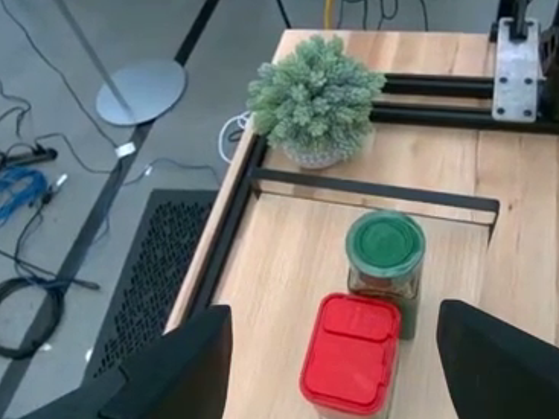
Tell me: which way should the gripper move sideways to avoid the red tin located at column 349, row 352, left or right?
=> left
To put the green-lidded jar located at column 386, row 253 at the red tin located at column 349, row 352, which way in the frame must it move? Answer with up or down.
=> down
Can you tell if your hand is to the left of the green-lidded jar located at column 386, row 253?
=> yes
